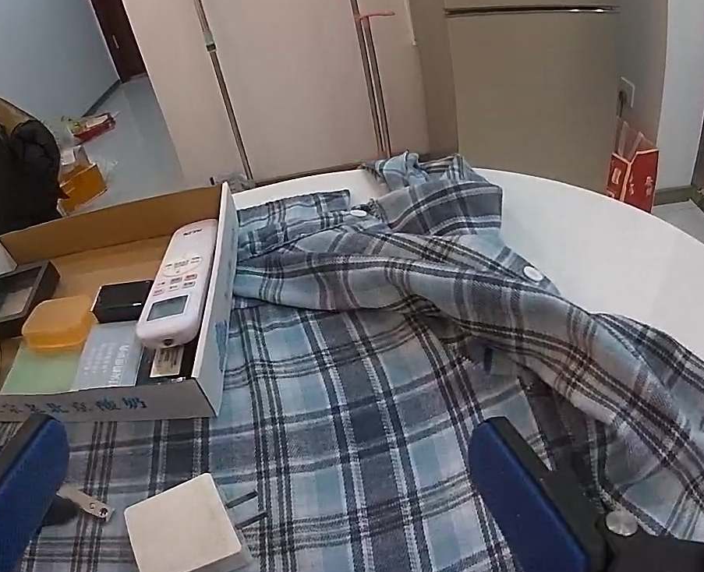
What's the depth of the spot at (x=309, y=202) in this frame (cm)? 39.7 centimeters
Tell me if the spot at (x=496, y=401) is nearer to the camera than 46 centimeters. yes
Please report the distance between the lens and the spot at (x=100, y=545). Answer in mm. 195 millimeters
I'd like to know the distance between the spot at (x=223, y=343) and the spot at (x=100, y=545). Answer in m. 0.139 meters
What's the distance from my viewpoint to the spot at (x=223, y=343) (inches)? 11.0 inches
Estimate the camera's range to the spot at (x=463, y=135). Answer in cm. 123.7 centimeters
